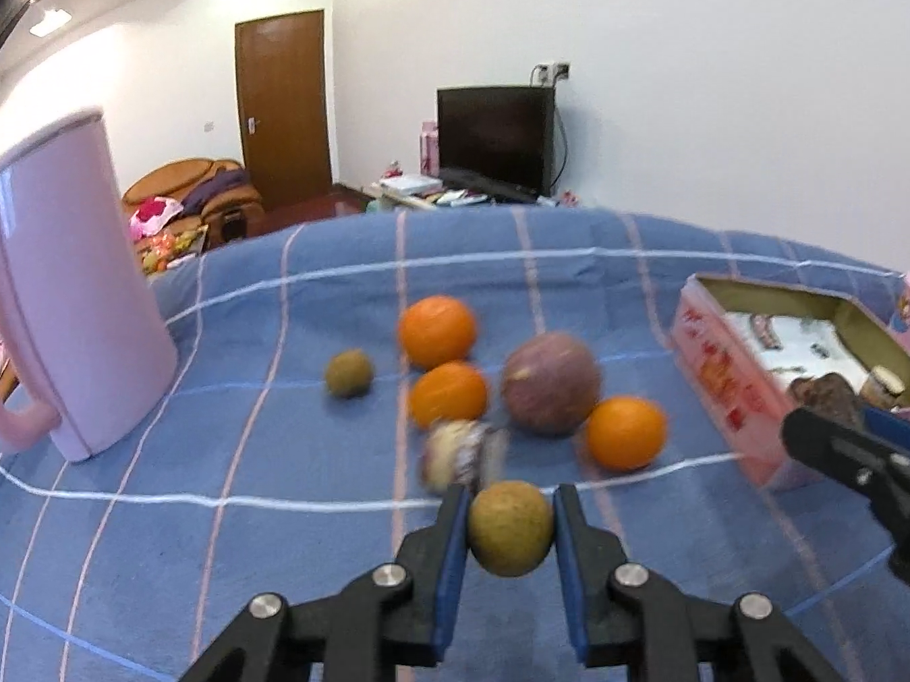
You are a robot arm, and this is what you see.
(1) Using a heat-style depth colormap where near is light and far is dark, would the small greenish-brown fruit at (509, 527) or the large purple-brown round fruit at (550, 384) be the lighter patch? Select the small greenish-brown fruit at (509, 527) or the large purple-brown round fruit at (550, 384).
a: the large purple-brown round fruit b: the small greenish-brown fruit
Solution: b
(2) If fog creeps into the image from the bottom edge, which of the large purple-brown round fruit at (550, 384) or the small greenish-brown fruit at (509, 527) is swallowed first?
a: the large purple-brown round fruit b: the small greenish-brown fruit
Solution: b
